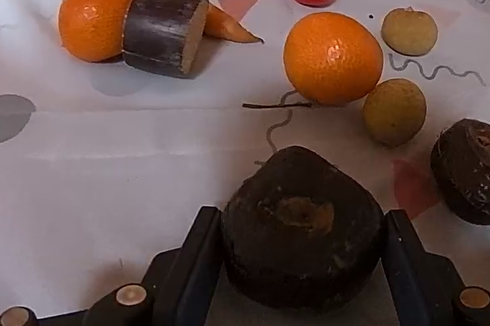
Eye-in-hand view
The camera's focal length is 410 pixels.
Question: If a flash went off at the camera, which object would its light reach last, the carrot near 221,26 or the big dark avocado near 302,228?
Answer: The carrot.

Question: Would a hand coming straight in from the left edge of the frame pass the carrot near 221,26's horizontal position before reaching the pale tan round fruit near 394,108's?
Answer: Yes.

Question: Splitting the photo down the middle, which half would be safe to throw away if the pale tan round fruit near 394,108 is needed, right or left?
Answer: Left.

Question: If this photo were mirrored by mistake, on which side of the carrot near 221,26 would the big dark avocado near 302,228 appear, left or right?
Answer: Left.

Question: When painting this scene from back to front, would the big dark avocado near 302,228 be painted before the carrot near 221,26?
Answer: No.

